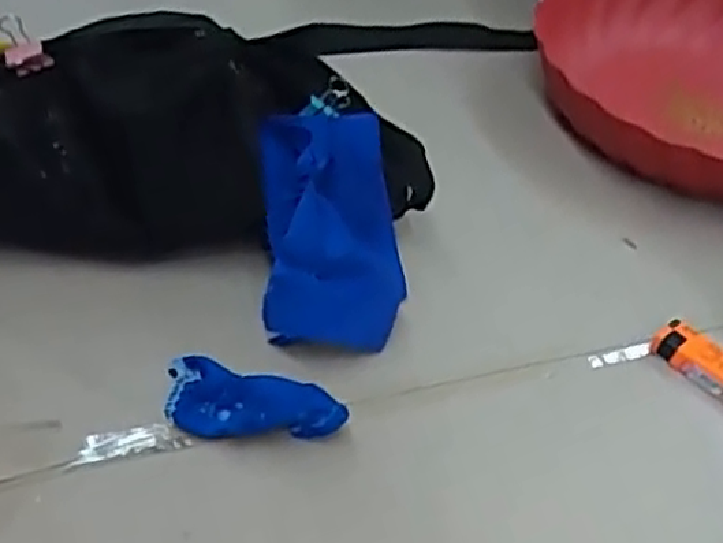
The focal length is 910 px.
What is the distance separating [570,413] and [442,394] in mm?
60

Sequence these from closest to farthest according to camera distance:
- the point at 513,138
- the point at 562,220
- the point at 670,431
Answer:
the point at 670,431 → the point at 562,220 → the point at 513,138

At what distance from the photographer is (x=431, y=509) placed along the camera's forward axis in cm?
37.2

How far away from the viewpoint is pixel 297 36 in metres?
0.626

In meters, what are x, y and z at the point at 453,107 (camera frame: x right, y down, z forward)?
(0.064, -0.115, 0.654)

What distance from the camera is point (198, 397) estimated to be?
40.3cm

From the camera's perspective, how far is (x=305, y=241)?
43.4cm

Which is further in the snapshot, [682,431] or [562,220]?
[562,220]

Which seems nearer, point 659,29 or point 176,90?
point 176,90

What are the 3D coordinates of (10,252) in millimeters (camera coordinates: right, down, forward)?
(-189, -10, 488)

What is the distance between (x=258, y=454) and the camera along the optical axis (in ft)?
1.292

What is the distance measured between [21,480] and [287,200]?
17.3cm

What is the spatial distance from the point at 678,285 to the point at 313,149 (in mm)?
216

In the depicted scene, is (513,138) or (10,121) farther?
(513,138)

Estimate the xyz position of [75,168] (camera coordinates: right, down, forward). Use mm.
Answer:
(-148, -53, 472)

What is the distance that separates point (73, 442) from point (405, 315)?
6.78 inches

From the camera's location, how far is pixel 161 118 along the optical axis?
0.451 meters

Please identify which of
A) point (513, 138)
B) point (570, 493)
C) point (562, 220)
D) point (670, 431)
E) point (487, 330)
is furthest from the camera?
point (513, 138)

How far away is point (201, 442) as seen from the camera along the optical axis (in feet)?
1.309

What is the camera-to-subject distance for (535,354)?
17.82 inches

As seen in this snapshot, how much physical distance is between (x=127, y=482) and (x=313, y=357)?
0.107 m

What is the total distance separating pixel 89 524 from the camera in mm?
370

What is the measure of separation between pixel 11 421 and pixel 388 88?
360 millimetres
